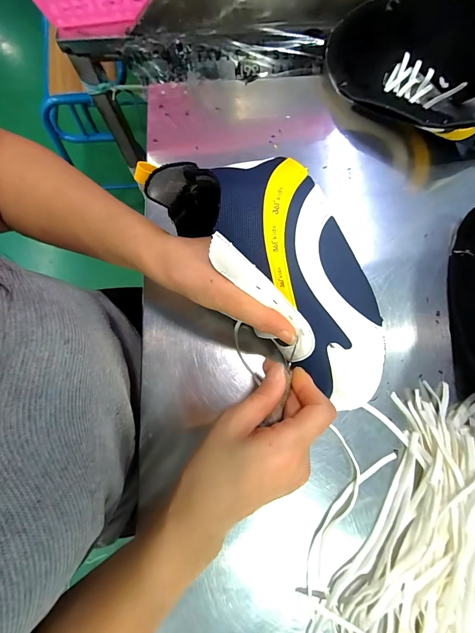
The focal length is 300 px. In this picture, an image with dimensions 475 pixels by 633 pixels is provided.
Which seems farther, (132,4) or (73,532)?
(132,4)

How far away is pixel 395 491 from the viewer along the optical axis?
0.310 m

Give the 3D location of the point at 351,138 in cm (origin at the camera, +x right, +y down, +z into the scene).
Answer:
(15.8, -24.7, 41.8)

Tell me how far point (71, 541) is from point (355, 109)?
549mm

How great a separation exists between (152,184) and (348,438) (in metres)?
0.313

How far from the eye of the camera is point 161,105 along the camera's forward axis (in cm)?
41.5

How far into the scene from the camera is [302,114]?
409 mm

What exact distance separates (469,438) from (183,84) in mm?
548

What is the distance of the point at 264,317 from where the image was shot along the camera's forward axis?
0.229 meters

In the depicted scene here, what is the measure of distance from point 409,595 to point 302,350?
0.261 meters

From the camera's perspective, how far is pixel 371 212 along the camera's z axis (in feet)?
1.223

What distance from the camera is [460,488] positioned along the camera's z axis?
11.17 inches

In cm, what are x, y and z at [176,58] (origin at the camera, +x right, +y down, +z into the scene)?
(-8.7, -36.7, 42.8)

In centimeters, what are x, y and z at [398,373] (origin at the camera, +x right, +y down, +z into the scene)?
(18.2, 6.5, 33.7)

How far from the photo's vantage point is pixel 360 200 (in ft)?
1.224

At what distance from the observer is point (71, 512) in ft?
0.579

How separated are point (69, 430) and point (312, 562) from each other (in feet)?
0.915

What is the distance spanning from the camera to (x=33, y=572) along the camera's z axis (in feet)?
0.513

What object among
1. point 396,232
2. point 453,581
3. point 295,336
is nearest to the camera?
point 295,336

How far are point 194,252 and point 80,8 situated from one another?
1.406 ft

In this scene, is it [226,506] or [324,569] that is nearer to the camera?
[226,506]

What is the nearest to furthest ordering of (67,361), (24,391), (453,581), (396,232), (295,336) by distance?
(24,391)
(67,361)
(295,336)
(453,581)
(396,232)

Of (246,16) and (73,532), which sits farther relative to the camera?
(246,16)
